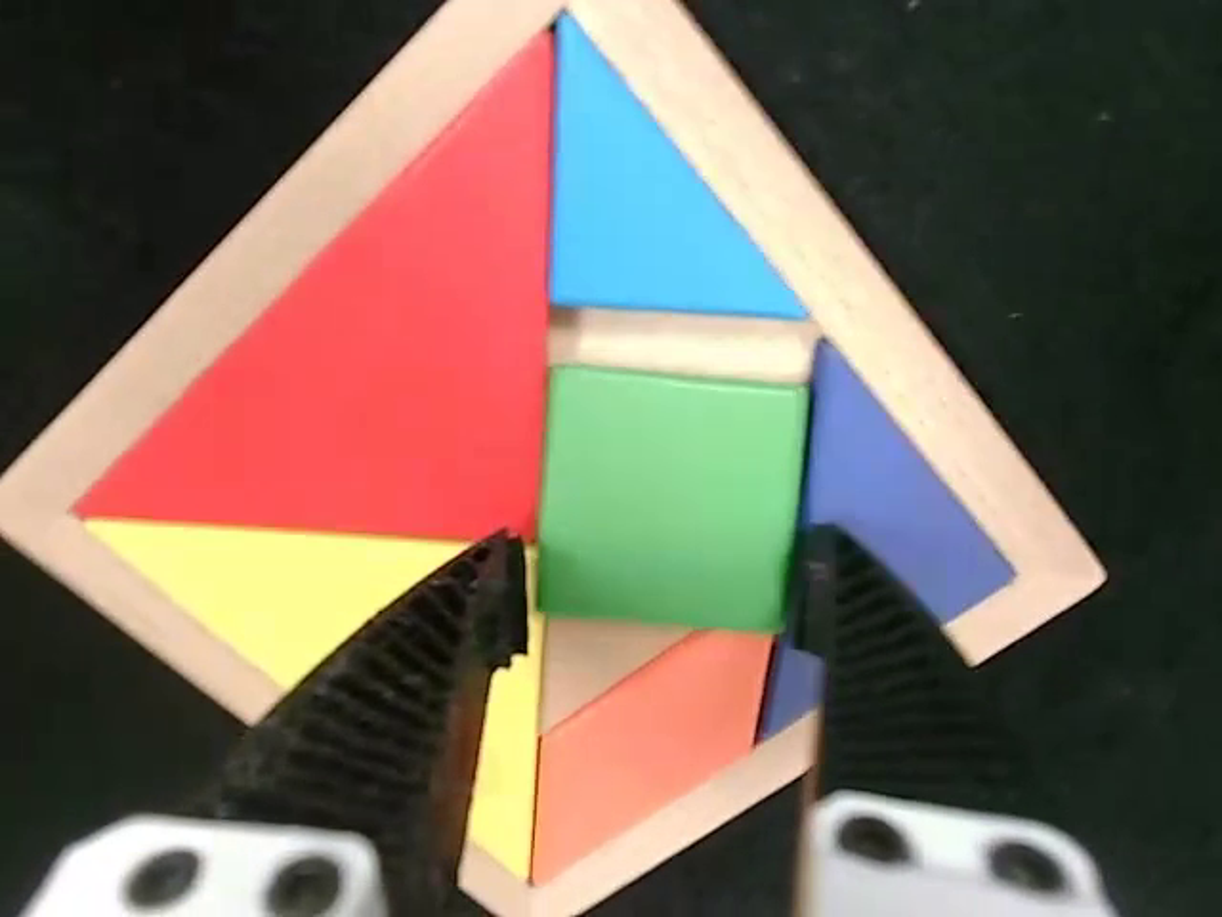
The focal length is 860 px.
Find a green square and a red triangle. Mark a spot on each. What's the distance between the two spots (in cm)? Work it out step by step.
Green square: pixel (669, 499), depth ≈ 12.9 cm
Red triangle: pixel (363, 363), depth ≈ 12.3 cm
Difference across the image ≈ 4.8 cm
Depth difference = 12.9 - 12.3 = 0.6 cm
Total distance = √(difference across the image² + depth difference²) = √(4.8² + 0.6²) = 4.8 cm
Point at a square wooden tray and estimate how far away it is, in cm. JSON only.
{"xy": [170, 409], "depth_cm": 12.6}
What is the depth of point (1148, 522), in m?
0.138
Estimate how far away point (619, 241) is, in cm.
11.6
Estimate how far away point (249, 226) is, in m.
0.117
